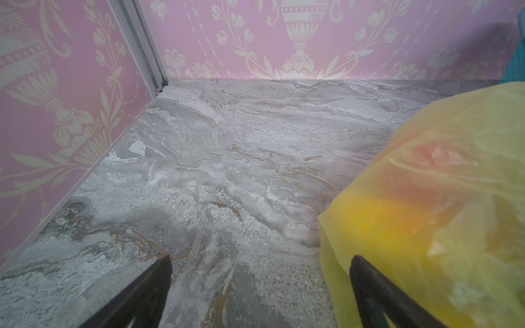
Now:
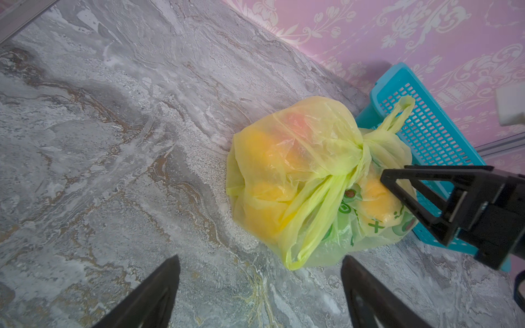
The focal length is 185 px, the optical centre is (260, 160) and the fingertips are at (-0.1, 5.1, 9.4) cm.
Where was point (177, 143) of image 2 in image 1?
[237, 260]
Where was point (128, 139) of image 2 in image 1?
[172, 278]
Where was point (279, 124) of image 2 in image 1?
[417, 174]
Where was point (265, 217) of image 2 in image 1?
out of view
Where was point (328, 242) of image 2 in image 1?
out of view
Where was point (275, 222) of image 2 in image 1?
out of view
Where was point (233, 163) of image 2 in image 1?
[335, 270]
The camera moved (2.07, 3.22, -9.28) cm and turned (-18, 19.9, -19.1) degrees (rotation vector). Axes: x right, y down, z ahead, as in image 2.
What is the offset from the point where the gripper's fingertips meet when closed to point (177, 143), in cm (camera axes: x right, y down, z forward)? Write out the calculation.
Match in image 1: (237, 260)
Lens distortion: small, but non-square pixels can throw off triangulation
Depth by eye: about 24.4 cm
Right of the camera: about -11.0 cm
Down from the camera: about -2.1 cm
From the fingertips = (right, down, depth) - fingertips = (-11.0, -2.1, 24.4) - (-0.1, 5.1, 9.4) = (-10.9, -7.2, 15.0) cm
Between the fingers? no
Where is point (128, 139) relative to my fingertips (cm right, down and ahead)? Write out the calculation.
Match in image 1: (172, 278)
Lens distortion: small
Without the rotation = (172, 278) rotated by (18, -19.9, 19.1) degrees = (60, 180)
Disparity in x = 60 - 128 = -68 px
Pixels from centre = 60 - 260 = -200 px
Depth = (focal length * move right - pixels from centre * move ahead) / disparity = (185 * 2.07 - (-200) * (-9.28)) / (-68) = (382.95 - 1856) / (-68) = -1473.05 / (-68) = 21.7 cm
Right of the camera: about -15.5 cm
Down from the camera: about -2.3 cm
From the fingertips = (right, down, depth) - fingertips = (-15.5, -2.3, 21.7) - (-0.1, 5.1, 9.4) = (-15.4, -7.4, 12.3) cm
Between the fingers? no
